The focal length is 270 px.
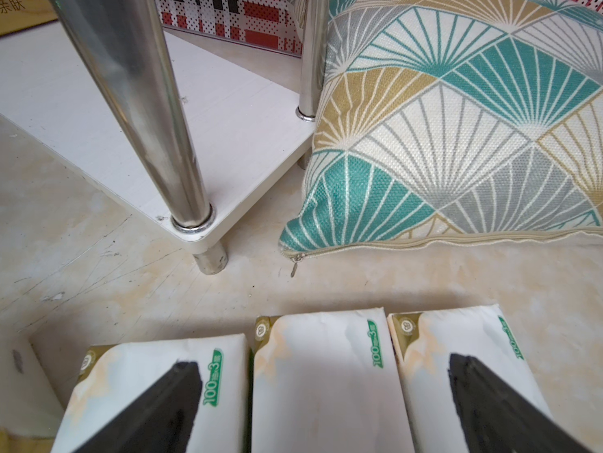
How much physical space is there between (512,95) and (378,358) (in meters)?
0.182

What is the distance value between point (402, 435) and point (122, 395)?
151 millimetres

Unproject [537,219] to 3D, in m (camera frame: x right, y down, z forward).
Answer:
(0.170, -0.005, 0.182)

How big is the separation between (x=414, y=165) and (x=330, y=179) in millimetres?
52

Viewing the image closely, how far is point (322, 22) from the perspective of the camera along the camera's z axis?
0.219 metres

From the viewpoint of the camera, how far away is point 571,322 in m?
0.241

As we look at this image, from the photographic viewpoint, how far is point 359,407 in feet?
0.489

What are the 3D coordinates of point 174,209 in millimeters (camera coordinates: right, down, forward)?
(-82, -11, 187)

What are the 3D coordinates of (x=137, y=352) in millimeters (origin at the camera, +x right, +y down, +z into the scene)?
(-95, 68, 167)

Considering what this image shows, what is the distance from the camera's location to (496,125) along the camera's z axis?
0.543 ft

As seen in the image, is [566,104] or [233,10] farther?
[233,10]

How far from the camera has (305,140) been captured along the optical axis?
0.267 meters

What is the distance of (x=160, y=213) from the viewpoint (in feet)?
0.685

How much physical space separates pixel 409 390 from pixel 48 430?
0.210 metres

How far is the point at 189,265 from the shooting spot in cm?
25.9

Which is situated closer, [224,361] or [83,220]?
[224,361]

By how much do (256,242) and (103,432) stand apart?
20.9 cm

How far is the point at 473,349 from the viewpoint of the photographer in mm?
170

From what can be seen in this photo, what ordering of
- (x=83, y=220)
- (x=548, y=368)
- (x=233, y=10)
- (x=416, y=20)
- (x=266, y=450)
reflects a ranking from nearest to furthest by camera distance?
1. (x=266, y=450)
2. (x=416, y=20)
3. (x=548, y=368)
4. (x=83, y=220)
5. (x=233, y=10)

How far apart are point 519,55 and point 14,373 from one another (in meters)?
0.378

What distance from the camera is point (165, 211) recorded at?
8.28 inches

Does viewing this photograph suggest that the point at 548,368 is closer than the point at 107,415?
No

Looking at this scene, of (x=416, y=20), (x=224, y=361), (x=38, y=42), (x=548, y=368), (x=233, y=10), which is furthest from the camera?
(x=233, y=10)
